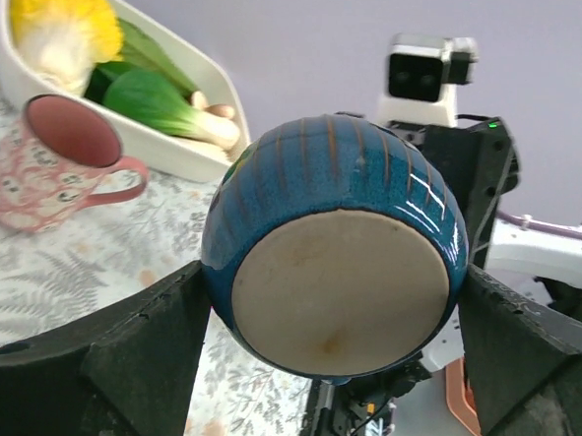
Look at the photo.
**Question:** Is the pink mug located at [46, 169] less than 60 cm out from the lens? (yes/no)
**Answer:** Yes

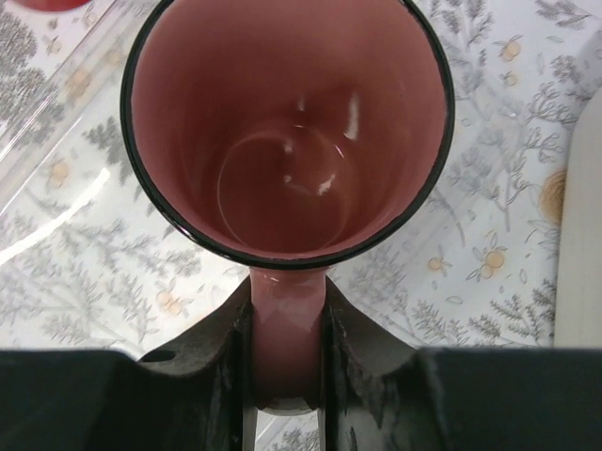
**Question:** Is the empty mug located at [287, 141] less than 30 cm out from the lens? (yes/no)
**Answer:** Yes

